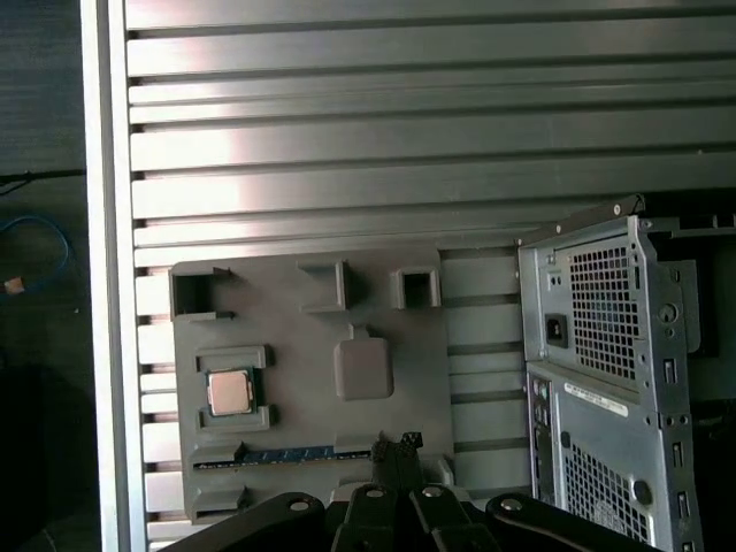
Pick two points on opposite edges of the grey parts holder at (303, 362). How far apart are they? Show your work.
True size ≈ 21.7 cm
Edges: (179, 392), (447, 375)
Apparent size = √((447 − 179)² + (392 − 375)²) = 269 px
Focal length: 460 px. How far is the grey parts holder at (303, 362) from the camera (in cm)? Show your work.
Depth = focal length × true size ÷ apparent size = 460 × 21.7 ÷ 269 = 37.1 cm
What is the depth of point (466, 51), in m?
0.385
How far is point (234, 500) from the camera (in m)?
0.340
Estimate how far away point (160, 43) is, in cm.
38.1
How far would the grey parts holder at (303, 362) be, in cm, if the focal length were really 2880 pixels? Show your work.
Depth = focal length × true size ÷ apparent size = 2880 × 21.7 ÷ 269 = 232.3 cm
